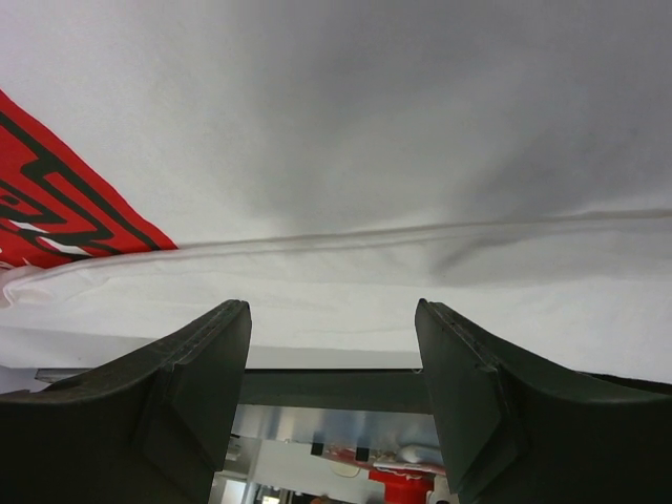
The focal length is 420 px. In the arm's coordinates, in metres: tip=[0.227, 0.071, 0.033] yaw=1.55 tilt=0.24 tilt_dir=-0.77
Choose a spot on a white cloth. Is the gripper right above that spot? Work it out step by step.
White cloth: pixel (486, 137)
Spot straight below the gripper: (337, 242)
Error right in the image ≈ 0.038 m
Error up in the image ≈ 0.060 m
Image right, in the arm's axes = (cos(yaw), sin(yaw)) = (cos(1.55), sin(1.55)) = (0.021, 1.000)
Image up, in the arm's axes = (-sin(yaw), cos(yaw)) = (-1.000, 0.021)
Move = error right * image right + error up * image up = 0.038 * (0.021, 1.000) + 0.060 * (-1.000, 0.021) = (-0.059, 0.039) m
Target = tip + move = (0.227, 0.071) + (-0.059, 0.039) = (0.168, 0.110) m
Length of the move = sqrt((-0.059)^2 + 0.039^2) = 0.071 m
Lined up (within 0.02 m)? 0.071 >= 0.02, so no
